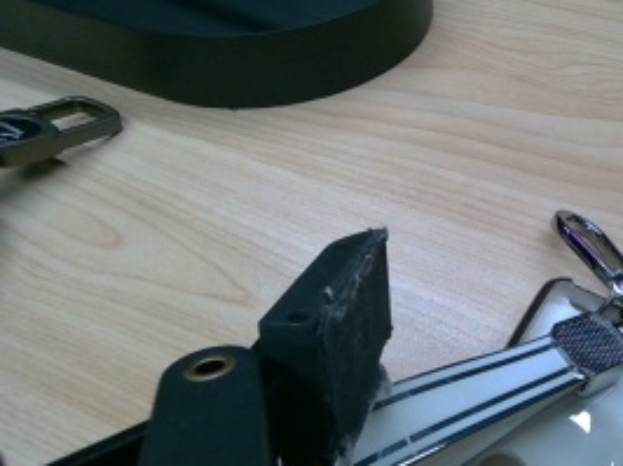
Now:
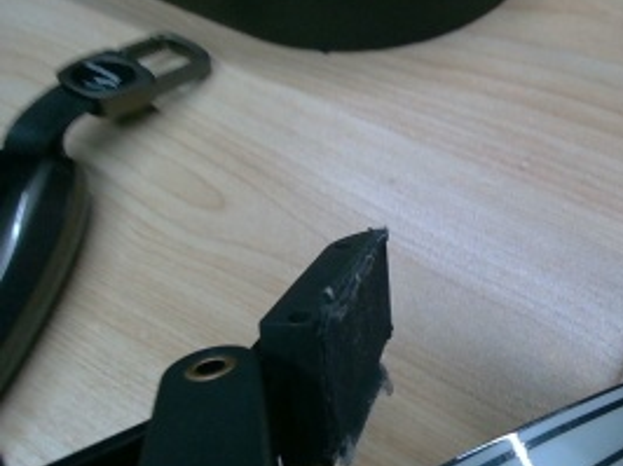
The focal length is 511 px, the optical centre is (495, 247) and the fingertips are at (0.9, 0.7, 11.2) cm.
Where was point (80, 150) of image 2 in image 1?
out of view
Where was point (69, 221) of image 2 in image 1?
out of view
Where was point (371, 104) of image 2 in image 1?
[272, 150]
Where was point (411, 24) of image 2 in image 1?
[317, 81]
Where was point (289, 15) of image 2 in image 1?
[196, 75]
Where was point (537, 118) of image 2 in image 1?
[427, 154]
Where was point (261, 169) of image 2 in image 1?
[160, 210]
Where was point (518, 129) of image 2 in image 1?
[409, 164]
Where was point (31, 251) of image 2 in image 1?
out of view
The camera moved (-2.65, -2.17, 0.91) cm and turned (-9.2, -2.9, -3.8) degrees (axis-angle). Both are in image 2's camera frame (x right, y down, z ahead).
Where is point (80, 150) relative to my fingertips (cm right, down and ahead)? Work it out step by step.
Match in image 1: out of view, so can't triangulate
Depth ≈ 15.6 cm
Right of the camera = (x - centre x) · depth / focal length = (80 - 495) · 15.6 / 511 = -12.7 cm
Down from the camera = (y - centre y) · depth / focal length = (150 - 247) · 15.6 / 511 = -3.0 cm
Offset = (right, down, depth) - fingertips = (-12.7, -3.0, 15.6) - (0.9, 0.7, 11.2) = (-13.6, -3.7, 4.4) cm
Between the fingers? no
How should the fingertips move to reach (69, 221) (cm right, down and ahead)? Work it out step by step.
Match in image 1: out of view, so can't triangulate
Depth ≈ 13.4 cm
Right of the camera = (x - centre x) · depth / focal length = (69 - 495) · 13.4 / 511 = -11.2 cm
Down from the camera = (y - centre y) · depth / focal length = (221 - 247) · 13.4 / 511 = -0.7 cm
Offset = (right, down, depth) - fingertips = (-11.2, -0.7, 13.4) - (0.9, 0.7, 11.2) = (-12.1, -1.4, 2.2) cm
Between the fingers? no
